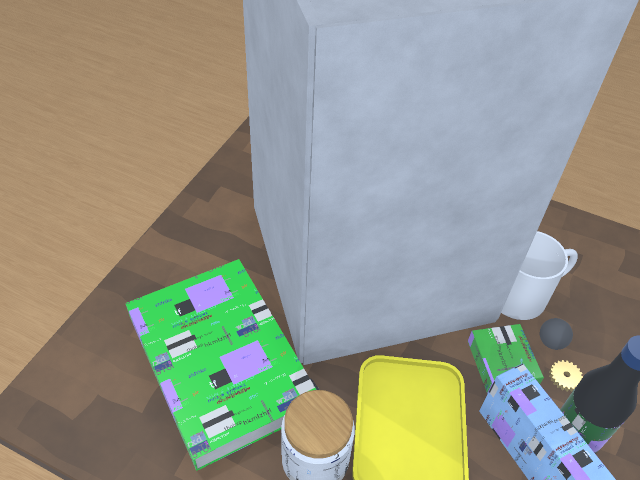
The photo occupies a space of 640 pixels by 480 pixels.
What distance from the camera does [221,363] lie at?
2.761 feet

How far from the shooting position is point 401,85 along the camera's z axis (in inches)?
22.12

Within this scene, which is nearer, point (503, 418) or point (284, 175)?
point (284, 175)

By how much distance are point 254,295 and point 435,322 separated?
0.817 feet

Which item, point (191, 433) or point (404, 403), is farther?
point (404, 403)

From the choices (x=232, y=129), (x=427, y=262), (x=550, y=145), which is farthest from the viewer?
(x=232, y=129)

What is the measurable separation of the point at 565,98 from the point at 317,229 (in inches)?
10.65

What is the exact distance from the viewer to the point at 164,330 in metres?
0.870

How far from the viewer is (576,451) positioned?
28.42 inches

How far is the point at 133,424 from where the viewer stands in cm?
82.0

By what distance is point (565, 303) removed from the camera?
965 millimetres

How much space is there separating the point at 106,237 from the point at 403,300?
60.77 inches

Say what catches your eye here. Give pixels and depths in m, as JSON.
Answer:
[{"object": "book", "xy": [218, 360], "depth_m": 0.844}, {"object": "box", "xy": [502, 352], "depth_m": 0.874}]

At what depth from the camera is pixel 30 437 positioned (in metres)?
0.805

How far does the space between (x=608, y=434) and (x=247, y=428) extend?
40.9 cm

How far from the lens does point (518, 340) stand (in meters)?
0.887

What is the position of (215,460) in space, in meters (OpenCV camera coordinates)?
(-0.125, 0.264, 0.794)

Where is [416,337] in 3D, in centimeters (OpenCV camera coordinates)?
(13.3, 13.4, 91.0)
